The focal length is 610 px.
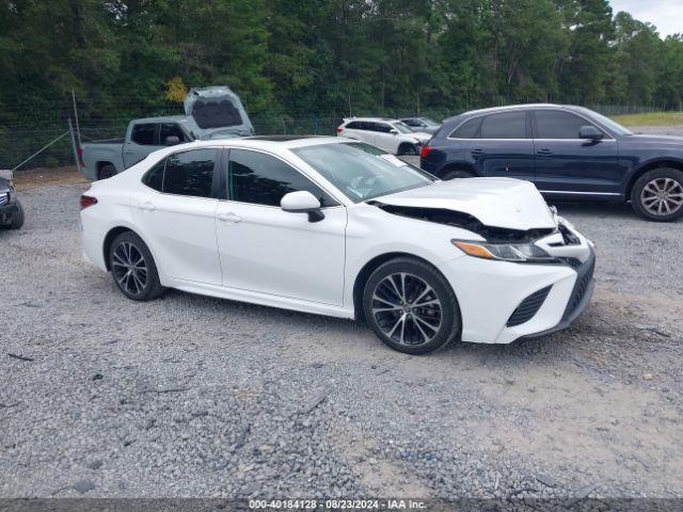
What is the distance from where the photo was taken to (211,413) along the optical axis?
364 cm

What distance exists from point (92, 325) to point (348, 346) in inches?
89.8

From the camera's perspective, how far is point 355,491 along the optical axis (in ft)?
9.46

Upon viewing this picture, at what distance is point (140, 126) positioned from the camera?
42.3 feet

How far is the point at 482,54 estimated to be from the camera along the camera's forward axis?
5334cm

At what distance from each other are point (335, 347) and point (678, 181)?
6.16m

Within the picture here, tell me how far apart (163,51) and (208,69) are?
2655 mm

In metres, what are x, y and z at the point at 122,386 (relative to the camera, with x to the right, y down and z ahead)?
(-1.45, 0.86, 4.03)

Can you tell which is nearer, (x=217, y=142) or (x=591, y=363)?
(x=591, y=363)

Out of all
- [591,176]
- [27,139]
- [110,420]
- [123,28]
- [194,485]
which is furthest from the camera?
[123,28]

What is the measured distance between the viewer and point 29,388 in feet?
13.3

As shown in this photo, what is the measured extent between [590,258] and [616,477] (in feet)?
6.56

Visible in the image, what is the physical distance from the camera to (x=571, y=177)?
29.0 ft

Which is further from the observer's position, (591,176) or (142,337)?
(591,176)

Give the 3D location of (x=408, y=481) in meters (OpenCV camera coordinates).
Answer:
(0.32, 1.09, 2.94)

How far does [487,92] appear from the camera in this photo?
53.7 meters

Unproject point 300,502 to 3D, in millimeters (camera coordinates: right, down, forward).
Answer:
(-190, 1141, 2818)

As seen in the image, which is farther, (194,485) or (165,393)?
(165,393)

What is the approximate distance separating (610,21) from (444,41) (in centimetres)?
3618

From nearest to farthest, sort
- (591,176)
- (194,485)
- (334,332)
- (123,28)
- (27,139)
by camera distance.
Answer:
(194,485) → (334,332) → (591,176) → (27,139) → (123,28)

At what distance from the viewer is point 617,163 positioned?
27.9 feet

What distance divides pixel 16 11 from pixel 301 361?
20698mm

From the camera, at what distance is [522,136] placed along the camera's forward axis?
9.22 meters
